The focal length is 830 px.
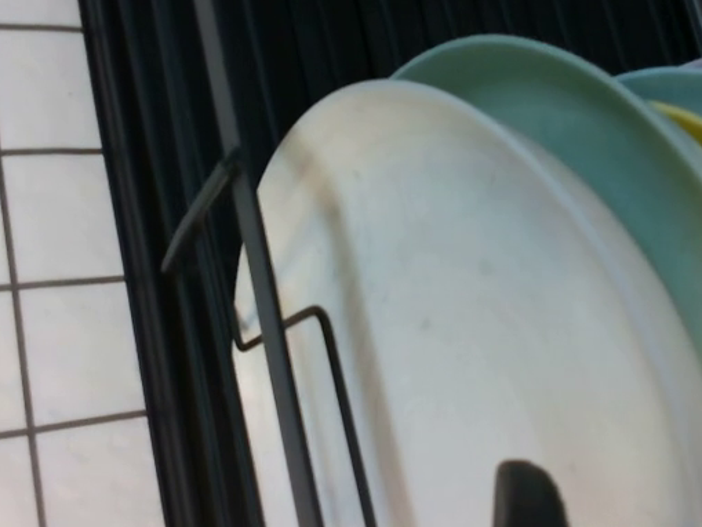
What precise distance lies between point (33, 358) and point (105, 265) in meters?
0.05

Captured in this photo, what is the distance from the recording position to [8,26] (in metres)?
0.38

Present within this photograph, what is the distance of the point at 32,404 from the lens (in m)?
0.34

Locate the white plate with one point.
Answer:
[477, 333]

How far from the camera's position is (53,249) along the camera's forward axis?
0.36m

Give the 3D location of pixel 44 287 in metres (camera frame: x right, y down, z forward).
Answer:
(-0.130, 0.010, 0.357)

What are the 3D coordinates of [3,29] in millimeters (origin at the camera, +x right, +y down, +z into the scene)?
(-155, -104, 379)

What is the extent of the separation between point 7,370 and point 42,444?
0.03 m

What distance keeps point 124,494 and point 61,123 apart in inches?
6.53

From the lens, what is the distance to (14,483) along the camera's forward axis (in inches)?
13.26

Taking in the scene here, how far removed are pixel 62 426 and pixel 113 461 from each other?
0.03 metres

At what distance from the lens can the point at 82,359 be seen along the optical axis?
1.166ft

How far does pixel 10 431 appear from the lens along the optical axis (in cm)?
34.0

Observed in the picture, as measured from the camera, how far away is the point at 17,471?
1.109 feet

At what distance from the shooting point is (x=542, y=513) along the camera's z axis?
0.10 meters
